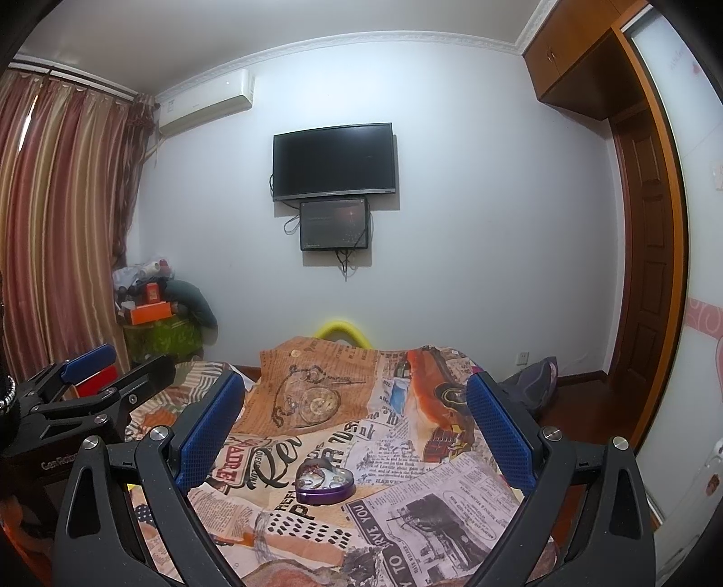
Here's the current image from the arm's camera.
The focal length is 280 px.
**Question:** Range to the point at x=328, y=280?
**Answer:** Roughly 1.7 metres

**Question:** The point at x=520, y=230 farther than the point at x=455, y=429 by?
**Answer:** Roughly 0.8 metres

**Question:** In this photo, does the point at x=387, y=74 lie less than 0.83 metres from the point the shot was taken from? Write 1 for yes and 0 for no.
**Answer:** 0

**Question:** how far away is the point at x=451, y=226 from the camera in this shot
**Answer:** Roughly 1.5 metres

